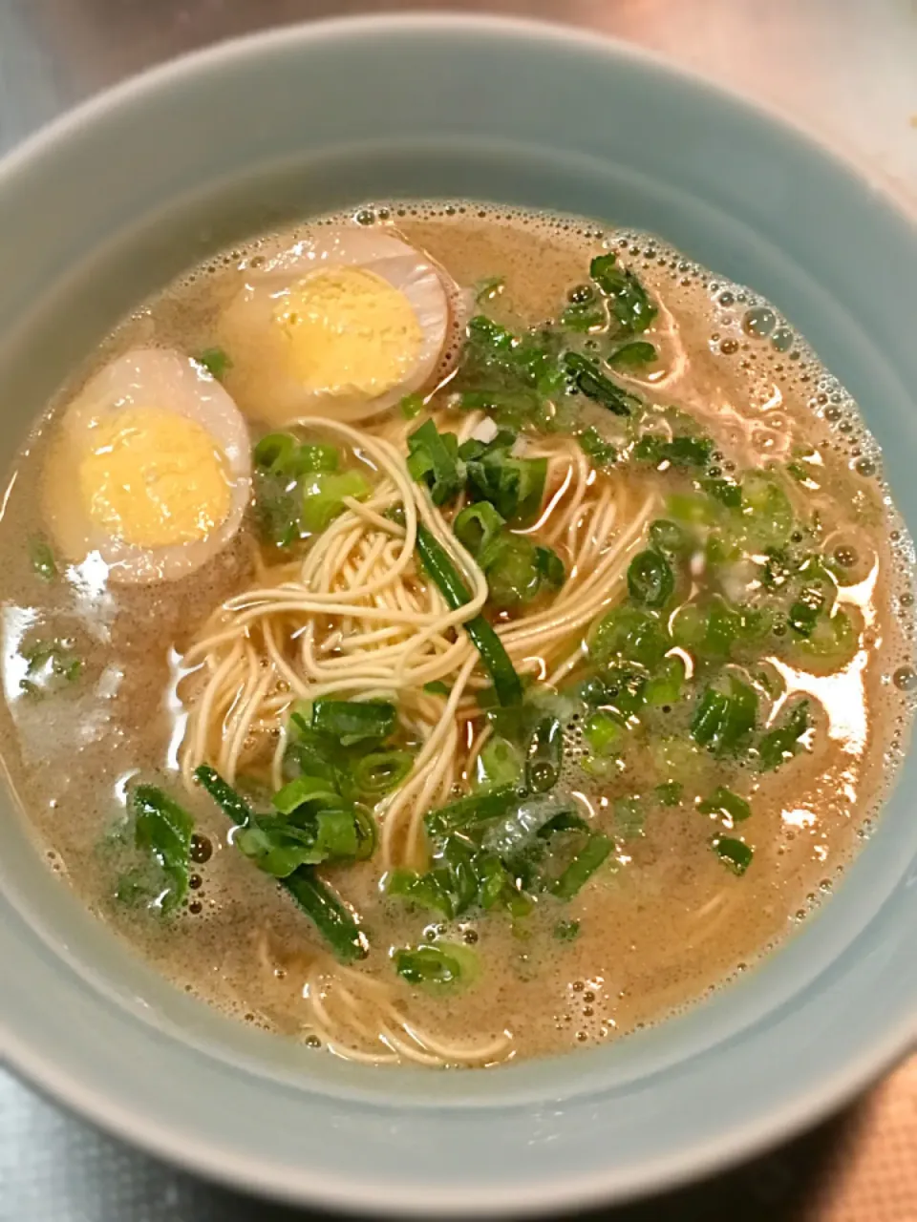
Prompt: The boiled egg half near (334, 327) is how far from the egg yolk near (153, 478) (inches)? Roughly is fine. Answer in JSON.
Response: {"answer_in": 2}

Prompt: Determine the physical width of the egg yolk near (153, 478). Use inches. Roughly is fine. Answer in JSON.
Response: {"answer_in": 1}

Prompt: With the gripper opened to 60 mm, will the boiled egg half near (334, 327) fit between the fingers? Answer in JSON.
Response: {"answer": true}

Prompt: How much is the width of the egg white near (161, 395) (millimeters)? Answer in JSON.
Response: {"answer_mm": 41}

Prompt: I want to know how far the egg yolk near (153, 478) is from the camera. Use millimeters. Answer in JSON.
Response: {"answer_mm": 366}

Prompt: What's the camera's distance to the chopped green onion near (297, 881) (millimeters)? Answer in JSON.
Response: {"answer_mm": 341}

